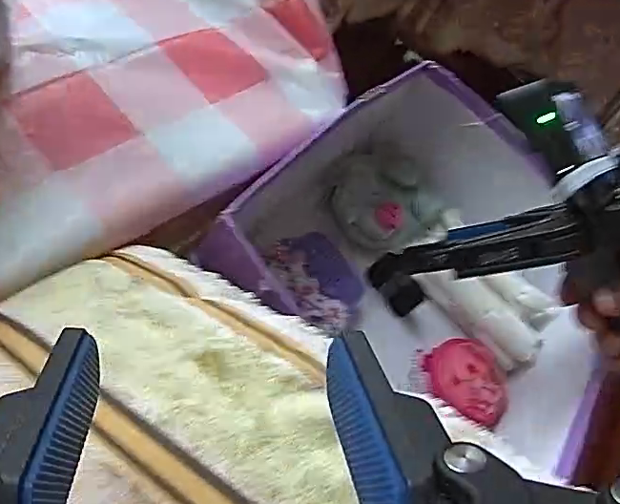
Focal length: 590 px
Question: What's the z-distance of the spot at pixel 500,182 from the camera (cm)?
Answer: Approx. 52.2 cm.

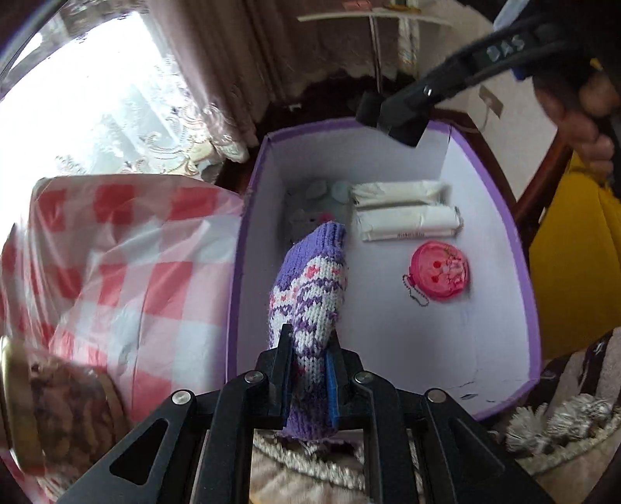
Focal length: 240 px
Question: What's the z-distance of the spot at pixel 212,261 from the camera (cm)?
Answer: Approx. 19.2 cm.

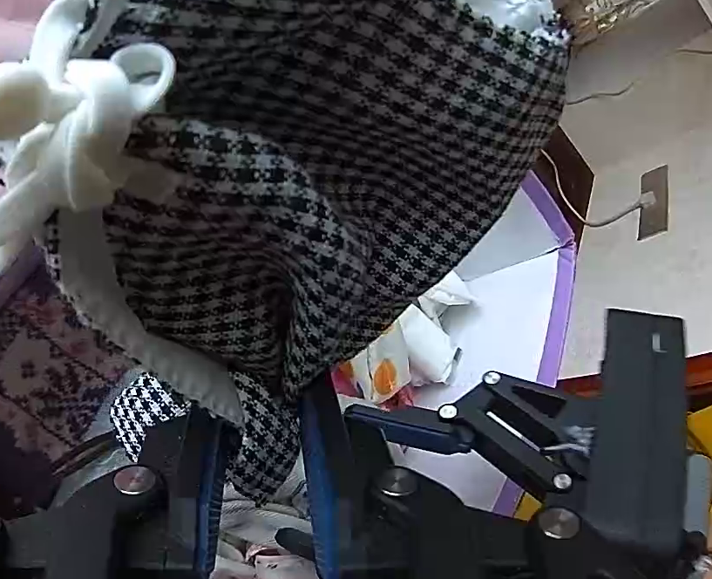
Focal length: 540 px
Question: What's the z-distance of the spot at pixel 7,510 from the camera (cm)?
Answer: Approx. 18.4 cm.

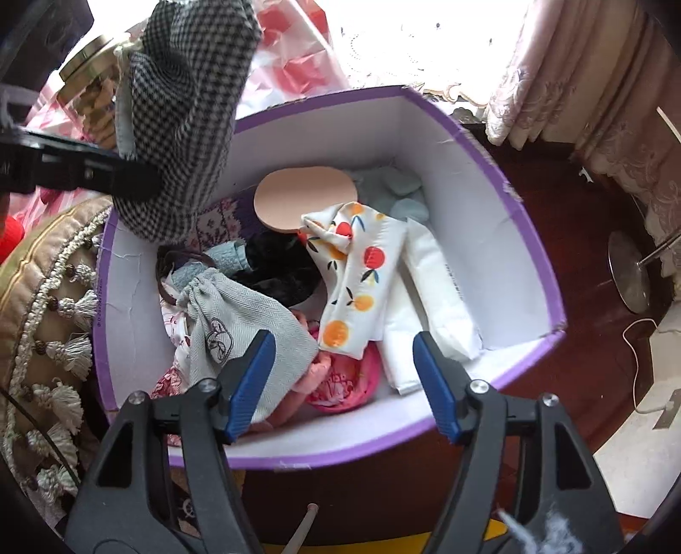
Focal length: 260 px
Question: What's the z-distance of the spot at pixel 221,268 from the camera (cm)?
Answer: Approx. 22.9 cm.

